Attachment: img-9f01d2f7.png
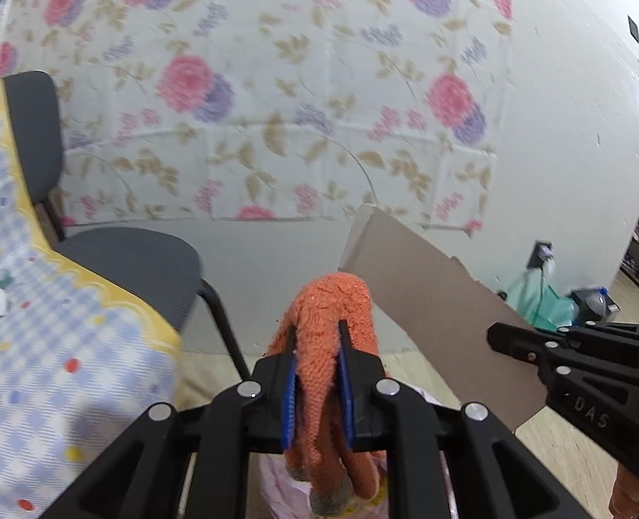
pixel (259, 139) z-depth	48 centimetres
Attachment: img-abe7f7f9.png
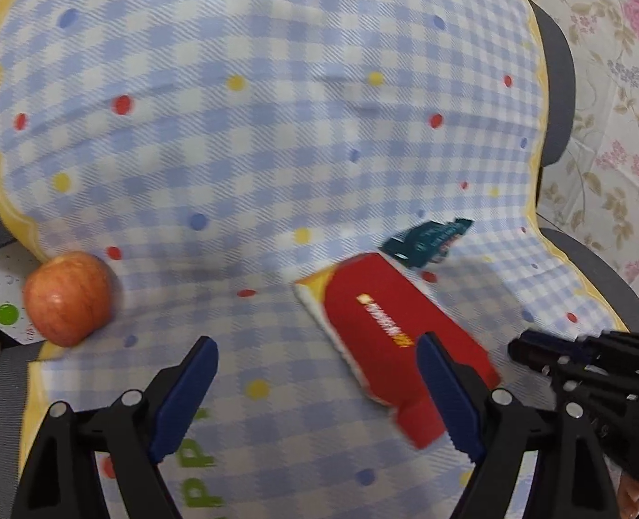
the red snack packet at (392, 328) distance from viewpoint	18 centimetres
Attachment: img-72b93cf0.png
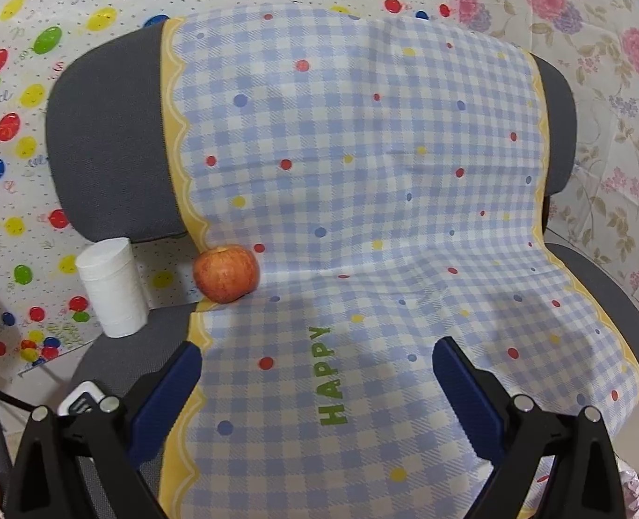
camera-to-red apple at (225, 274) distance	32 centimetres
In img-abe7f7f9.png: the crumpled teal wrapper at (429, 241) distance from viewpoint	23 centimetres
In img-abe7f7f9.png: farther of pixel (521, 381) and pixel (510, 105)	Pixel (510, 105)
